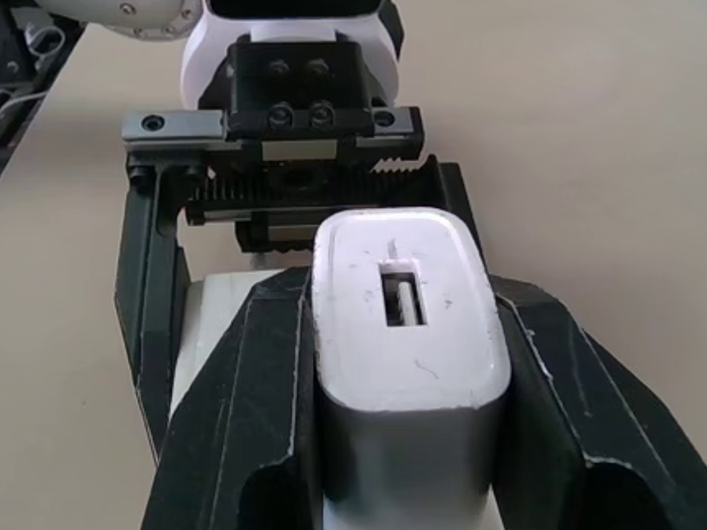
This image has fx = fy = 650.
**Question:** From this vantage point, how far off is pixel (x=148, y=420) (metres)?
**Answer:** 0.123

**Question:** For pixel (x=281, y=235) and pixel (x=384, y=238), how much farther from the camera is the first (metres)?
**Answer:** 0.090

**Question:** How far is pixel (x=443, y=278) from where the picture was taken (metres)?
**Answer:** 0.082

**Question:** How far are pixel (x=281, y=235) and pixel (x=443, y=278) from each other (metres)?
**Answer:** 0.101

**Question:** Tell me the distance from the camera to pixel (x=517, y=378). [metres]
**Answer:** 0.072

